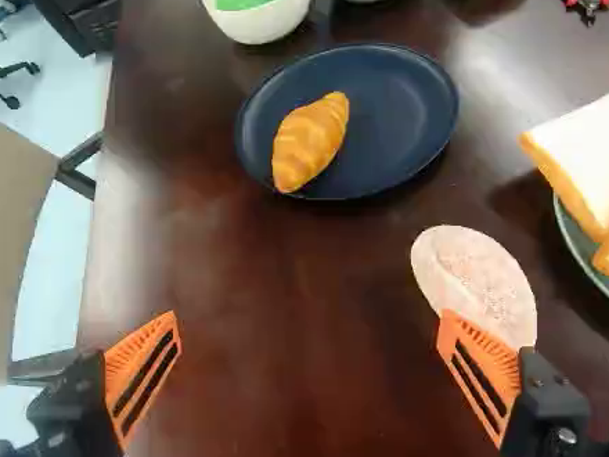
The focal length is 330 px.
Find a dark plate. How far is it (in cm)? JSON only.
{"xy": [408, 123], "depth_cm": 37.1}
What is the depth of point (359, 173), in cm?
35.0
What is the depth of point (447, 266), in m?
0.233
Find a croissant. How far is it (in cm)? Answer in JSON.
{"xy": [309, 140], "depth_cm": 32.8}
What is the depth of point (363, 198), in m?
0.341
